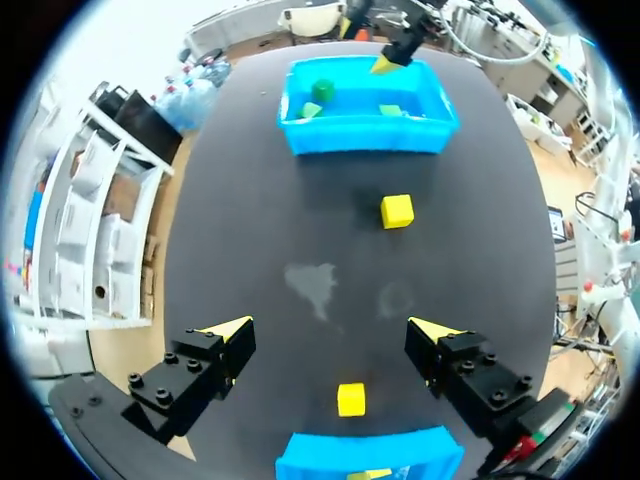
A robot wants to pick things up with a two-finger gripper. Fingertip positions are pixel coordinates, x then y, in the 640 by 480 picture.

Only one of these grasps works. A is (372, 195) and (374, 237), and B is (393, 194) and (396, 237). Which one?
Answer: B

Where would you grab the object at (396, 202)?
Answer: [[373, 216], [414, 214]]

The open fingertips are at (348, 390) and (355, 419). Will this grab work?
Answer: No

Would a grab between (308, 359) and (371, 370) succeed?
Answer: No

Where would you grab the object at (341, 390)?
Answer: [[329, 396], [372, 395]]

